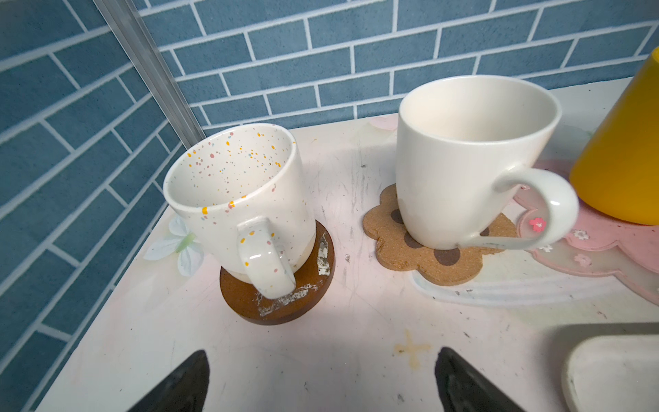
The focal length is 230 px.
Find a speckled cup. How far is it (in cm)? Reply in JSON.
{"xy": [234, 187], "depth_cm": 20.3}
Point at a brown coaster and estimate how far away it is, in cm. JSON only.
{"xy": [447, 268], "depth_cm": 18.9}
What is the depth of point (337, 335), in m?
0.17
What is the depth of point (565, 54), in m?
0.33
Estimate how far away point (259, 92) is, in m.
0.40
